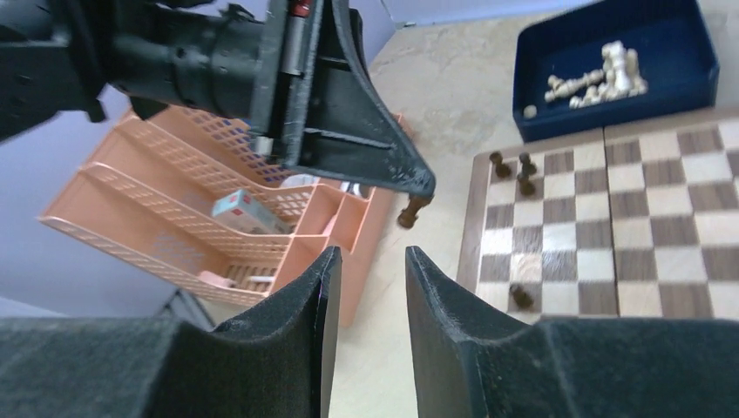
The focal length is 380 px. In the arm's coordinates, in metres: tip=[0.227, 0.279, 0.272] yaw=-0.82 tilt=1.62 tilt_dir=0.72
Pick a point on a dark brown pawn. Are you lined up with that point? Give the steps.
Dark brown pawn: at (522, 298)
Spot straight below the gripper: (528, 399)
Offset right in the picture ≈ 0.017 m
Offset up in the picture ≈ 0.083 m
Picture right, in the arm's axes = (cos(yaw), sin(yaw)) = (cos(-0.82), sin(-0.82)) = (0.682, -0.731)
Picture up, in the arm's axes = (-sin(yaw), cos(yaw)) = (0.731, 0.682)
Move = offset right * picture right + offset up * picture up = 0.017 * (0.682, -0.731) + 0.083 * (0.731, 0.682) = (0.072, 0.044) m
New position = tip + move = (0.227, 0.279) + (0.072, 0.044) = (0.299, 0.323) m
Distance to move = sqrt(0.072^2 + 0.044^2) = 0.084 m
Lined up (within 0.02 m)? 0.084 >= 0.02, so no
